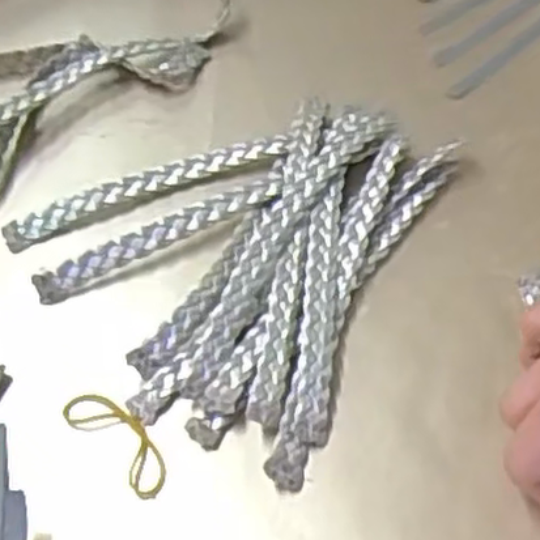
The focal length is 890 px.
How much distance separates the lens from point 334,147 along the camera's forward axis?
405 millimetres

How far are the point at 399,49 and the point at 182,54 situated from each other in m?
0.11

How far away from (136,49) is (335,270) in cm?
17.7

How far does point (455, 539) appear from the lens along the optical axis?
0.30 m

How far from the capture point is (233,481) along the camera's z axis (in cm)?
33.0

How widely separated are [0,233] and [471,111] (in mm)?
225

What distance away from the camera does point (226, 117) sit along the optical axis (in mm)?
448

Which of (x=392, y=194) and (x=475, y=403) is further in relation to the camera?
(x=392, y=194)

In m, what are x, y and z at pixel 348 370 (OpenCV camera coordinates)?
(0.032, 0.040, 0.350)

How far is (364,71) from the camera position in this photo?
1.488 feet

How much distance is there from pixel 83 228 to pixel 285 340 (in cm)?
11.3

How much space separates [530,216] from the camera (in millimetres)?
387

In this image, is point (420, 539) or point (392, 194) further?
point (392, 194)

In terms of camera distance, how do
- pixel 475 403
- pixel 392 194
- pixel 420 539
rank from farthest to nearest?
pixel 392 194 > pixel 475 403 > pixel 420 539

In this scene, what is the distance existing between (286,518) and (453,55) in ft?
0.86

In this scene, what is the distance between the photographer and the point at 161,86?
1.505ft

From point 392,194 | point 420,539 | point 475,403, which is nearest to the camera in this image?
point 420,539

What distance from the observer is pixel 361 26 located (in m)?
0.48

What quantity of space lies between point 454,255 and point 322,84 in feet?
0.41

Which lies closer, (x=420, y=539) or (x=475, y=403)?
(x=420, y=539)

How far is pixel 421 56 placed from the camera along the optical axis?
1.515 feet

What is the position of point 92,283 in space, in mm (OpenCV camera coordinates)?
(-73, 6, 387)

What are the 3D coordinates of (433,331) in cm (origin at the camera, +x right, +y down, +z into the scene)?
(6.7, 2.5, 35.8)
